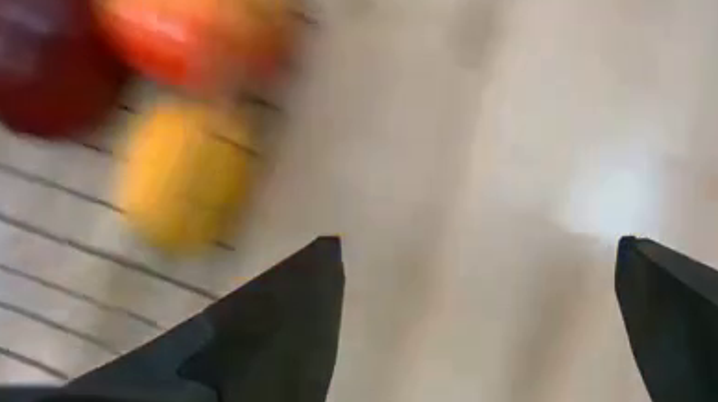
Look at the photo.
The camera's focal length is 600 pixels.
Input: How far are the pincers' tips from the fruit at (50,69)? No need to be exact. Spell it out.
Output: Twenty-four centimetres
